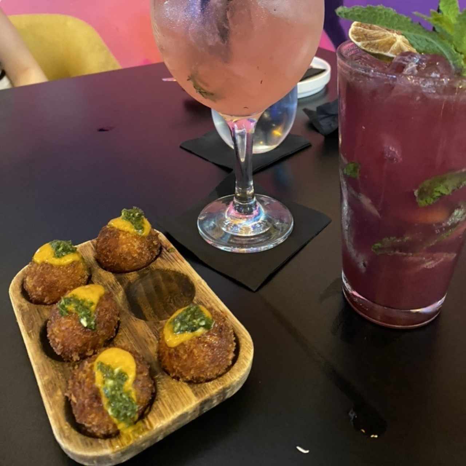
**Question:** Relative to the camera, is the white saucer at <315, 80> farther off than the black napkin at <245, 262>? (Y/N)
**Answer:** Y

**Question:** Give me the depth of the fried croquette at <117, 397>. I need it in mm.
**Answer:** 400 mm

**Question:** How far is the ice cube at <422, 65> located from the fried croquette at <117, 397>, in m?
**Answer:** 0.252 m

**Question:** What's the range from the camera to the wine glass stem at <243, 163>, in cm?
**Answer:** 55.7 cm

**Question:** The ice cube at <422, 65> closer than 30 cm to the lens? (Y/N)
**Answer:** N

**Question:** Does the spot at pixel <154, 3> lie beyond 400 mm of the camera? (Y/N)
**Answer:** Y

